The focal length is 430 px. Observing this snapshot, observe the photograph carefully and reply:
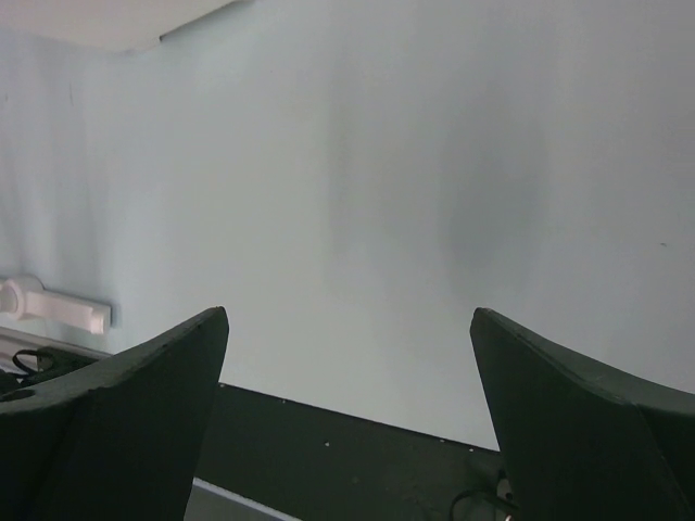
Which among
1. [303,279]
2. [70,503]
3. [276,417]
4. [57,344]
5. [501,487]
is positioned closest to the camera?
[70,503]

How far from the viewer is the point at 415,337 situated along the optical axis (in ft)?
1.13

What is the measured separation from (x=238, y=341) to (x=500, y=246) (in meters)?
0.27

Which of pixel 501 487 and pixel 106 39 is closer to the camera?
pixel 501 487

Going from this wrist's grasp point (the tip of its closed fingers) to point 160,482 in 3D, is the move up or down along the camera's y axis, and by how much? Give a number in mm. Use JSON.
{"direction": "down", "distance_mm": 34}

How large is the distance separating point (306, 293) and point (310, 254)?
36 mm

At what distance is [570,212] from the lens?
0.28 meters

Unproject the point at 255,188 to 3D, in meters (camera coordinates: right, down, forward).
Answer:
(-0.090, -0.070, 0.396)

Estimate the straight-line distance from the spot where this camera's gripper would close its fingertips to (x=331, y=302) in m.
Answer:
0.23

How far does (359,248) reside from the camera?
355 millimetres

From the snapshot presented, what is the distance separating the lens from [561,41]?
27.2 centimetres

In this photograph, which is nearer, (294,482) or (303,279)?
(303,279)

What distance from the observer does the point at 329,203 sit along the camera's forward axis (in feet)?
1.19

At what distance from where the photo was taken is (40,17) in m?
0.33

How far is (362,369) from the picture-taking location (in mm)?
370

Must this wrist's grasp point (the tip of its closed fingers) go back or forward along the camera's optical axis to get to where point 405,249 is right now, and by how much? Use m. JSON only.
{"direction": "forward", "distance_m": 0.189}

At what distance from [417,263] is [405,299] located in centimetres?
3.1

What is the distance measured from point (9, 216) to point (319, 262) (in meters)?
0.52

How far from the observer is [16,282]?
56.3 cm

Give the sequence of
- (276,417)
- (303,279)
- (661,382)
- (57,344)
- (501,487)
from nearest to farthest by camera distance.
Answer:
1. (661,382)
2. (501,487)
3. (303,279)
4. (276,417)
5. (57,344)

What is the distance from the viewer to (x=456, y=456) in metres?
0.34

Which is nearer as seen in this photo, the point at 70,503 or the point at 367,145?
the point at 70,503

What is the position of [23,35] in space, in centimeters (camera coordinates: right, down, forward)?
(-41.6, -28.8, 53.2)

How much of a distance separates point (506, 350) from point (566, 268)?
20.3 centimetres

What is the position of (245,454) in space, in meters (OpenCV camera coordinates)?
(-0.112, 0.202, 0.446)

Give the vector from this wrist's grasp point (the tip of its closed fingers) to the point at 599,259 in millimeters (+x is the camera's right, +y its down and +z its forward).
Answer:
(165, -19, 129)

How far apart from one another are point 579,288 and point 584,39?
0.16m
